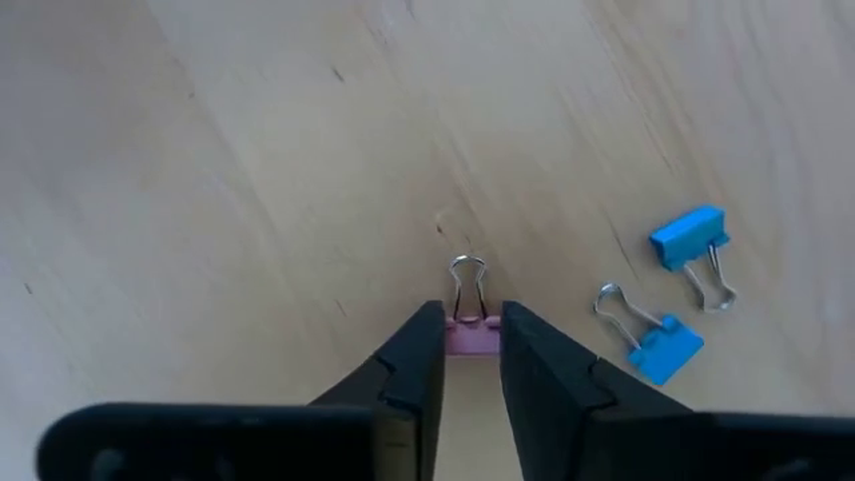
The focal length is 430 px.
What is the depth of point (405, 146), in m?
0.105
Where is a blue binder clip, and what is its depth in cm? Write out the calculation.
Pixel: (669, 345)
Edge pixels: (598, 296), (683, 365)
Span in pixels = sqrt((683 - 598)**2 + (365 - 296)**2) = 109 px
Physical span ~ 2.6 cm
Depth = focal length * physical span / span in pixels = 430 * 2.6 / 109 = 10.3 cm
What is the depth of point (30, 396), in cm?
11.9
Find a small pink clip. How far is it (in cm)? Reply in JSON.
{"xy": [473, 332], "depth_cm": 10.8}
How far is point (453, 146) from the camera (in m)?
0.104
